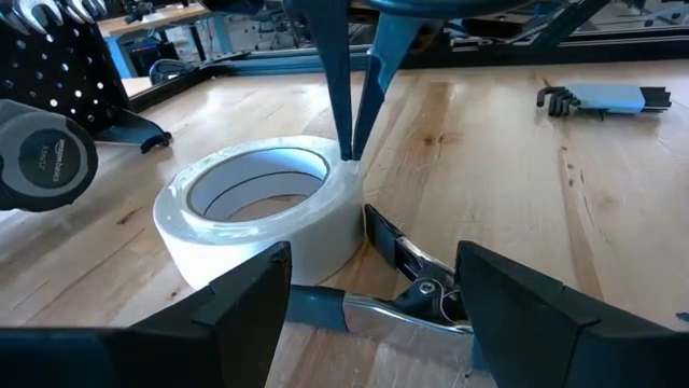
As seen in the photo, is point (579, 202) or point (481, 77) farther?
point (481, 77)

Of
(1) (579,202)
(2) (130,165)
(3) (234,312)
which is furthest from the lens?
(2) (130,165)

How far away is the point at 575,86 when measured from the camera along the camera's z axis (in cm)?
30.8

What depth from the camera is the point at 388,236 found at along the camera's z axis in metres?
0.174

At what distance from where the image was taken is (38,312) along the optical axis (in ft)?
0.600

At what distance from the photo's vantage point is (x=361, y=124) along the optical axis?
17.5cm

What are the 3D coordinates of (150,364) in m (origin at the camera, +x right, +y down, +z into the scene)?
(-0.023, 0.020, 0.041)

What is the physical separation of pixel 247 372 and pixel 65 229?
256 mm

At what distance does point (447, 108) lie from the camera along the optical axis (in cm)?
34.6

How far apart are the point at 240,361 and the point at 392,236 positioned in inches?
4.42

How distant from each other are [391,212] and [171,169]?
8.17 inches

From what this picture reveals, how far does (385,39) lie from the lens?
0.521ft

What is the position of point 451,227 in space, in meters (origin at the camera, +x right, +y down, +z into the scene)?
(0.060, 0.018, 0.198)

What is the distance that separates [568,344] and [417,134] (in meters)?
0.260

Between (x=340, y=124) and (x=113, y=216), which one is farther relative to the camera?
(x=113, y=216)

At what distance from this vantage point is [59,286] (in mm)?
198

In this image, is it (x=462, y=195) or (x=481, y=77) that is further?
(x=481, y=77)

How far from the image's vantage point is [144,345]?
40mm

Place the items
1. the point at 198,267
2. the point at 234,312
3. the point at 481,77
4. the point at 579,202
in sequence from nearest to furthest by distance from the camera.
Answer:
1. the point at 234,312
2. the point at 198,267
3. the point at 579,202
4. the point at 481,77

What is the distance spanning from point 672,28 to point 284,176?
1.629 feet

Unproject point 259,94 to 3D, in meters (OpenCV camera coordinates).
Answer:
(-0.118, -0.140, 0.475)

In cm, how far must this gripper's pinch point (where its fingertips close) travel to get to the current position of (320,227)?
5.7

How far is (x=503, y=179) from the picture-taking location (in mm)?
232

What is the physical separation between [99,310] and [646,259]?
270 millimetres

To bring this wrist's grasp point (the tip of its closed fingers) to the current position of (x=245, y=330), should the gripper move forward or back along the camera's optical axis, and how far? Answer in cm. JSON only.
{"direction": "back", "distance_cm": 4.0}

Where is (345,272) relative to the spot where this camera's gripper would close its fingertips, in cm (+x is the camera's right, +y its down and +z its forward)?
(-1.1, 2.0, 7.0)

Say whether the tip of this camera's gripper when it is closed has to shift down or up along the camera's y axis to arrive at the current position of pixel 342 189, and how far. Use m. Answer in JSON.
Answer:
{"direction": "up", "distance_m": 0.023}
